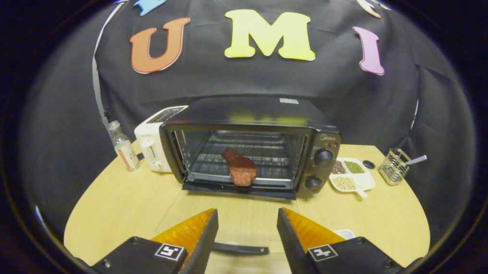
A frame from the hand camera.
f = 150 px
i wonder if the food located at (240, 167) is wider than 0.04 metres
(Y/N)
Y
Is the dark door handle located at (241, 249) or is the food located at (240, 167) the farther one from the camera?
The food, it's more distant.
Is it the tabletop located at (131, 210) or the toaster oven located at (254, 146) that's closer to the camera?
The tabletop is nearer the lens.
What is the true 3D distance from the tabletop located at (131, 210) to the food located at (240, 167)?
About 31.0 centimetres apart.
